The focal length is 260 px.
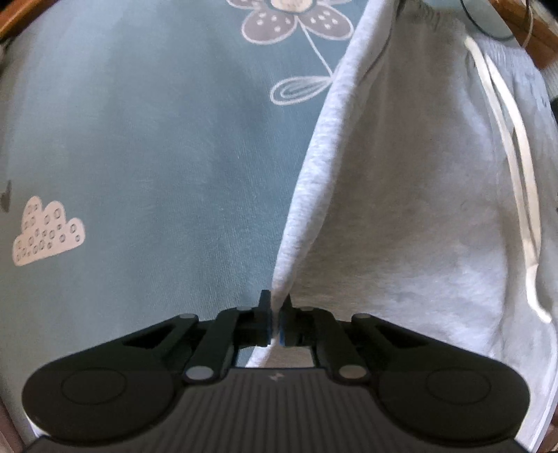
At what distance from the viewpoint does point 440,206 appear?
0.170 metres

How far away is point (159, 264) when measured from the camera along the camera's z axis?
0.178 meters

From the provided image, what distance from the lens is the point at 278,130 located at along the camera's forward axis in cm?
18.1

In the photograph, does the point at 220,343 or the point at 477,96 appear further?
the point at 477,96

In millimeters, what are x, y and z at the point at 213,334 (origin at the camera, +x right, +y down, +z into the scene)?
(-21, 33, 81)

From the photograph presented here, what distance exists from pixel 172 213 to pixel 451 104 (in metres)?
0.255

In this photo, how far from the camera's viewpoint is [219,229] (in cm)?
17.9

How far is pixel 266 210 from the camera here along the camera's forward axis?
0.179 m

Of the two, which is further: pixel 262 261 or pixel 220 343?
pixel 262 261

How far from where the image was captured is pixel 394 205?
6.77 inches

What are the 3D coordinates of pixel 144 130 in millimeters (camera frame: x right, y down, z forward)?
(-109, -86, 183)

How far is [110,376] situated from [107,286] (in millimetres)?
160

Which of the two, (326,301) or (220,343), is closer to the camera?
(220,343)

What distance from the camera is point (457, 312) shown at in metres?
0.169

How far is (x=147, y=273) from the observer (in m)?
0.178

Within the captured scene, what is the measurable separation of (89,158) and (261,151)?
0.158m

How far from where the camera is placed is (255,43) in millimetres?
185

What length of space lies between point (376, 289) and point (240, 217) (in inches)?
4.27

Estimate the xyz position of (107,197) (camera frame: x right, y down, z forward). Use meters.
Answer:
(-0.140, -0.031, 0.181)

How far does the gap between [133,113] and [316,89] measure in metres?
0.156

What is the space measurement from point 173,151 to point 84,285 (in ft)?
0.459
